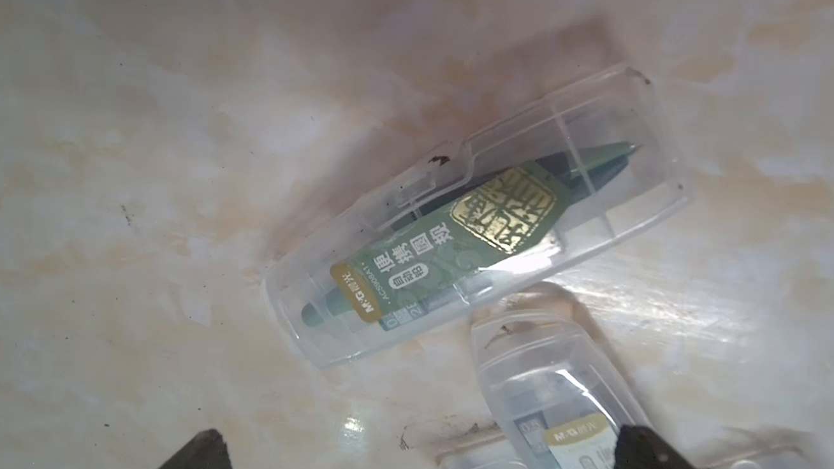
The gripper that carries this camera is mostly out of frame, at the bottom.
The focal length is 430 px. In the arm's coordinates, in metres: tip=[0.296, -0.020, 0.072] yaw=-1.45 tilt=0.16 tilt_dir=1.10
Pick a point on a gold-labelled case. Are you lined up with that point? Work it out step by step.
Gold-labelled case: pixel (562, 413)
Spot straight below the gripper: (433, 336)
Offset right in the image ~ 0.047 m
Offset up in the image ~ -0.041 m
Image right, in the arm's axes = (cos(yaw), sin(yaw)) = (cos(-1.45), sin(-1.45)) = (0.121, -0.993)
Image up, in the arm's axes = (-sin(yaw), cos(yaw)) = (0.993, 0.121)
Move = offset right * image right + offset up * image up = 0.047 * (0.121, -0.993) + (-0.041) * (0.993, 0.121) = (-0.035, -0.052) m
Target = tip + move = (0.296, -0.020) + (-0.035, -0.052) = (0.261, -0.072) m
Distance to move = sqrt((-0.035)**2 + (-0.052)**2) = 0.063 m
Lined up (within 0.02 m)? 0.063 >= 0.02, so no
